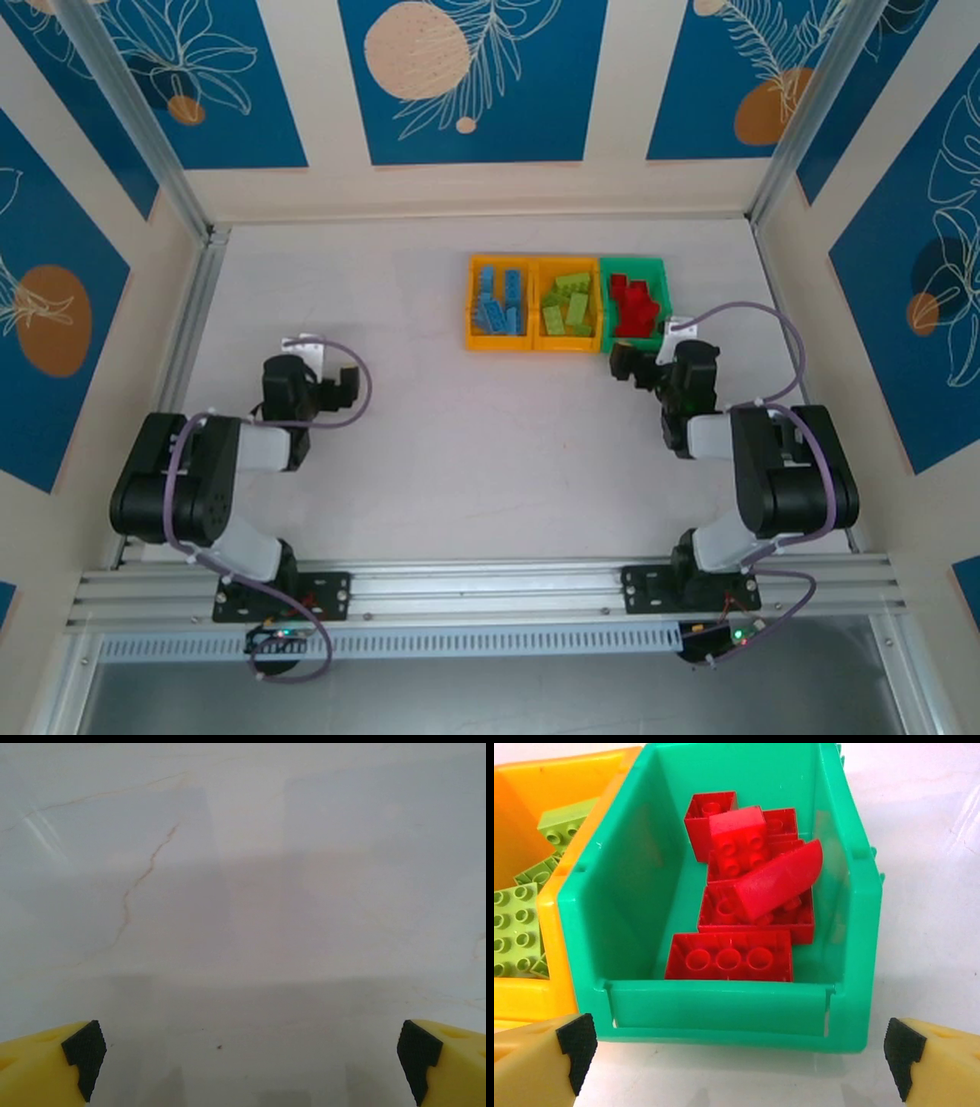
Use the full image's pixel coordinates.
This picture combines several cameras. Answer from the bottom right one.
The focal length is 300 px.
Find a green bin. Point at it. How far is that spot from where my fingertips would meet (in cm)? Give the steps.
Where the fingertips would meet: pixel (740, 1031), depth ≈ 9.4 cm
Green bin: pixel (722, 1008), depth ≈ 12.1 cm
Forward = object depth - fingertip depth = 12.1 - 9.4 = 2.7 cm
Right of the fingertips ≈ -0.7 cm
Down from the fingertips ≈ 0.0 cm
Distance = sqrt(forward^2 + right^2 + down^2) = sqrt(2.7^2 + (-0.7)^2 + 0.0^2) = 2.8 cm
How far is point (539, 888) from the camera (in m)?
0.20
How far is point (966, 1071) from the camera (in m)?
0.06
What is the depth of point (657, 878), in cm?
18.6
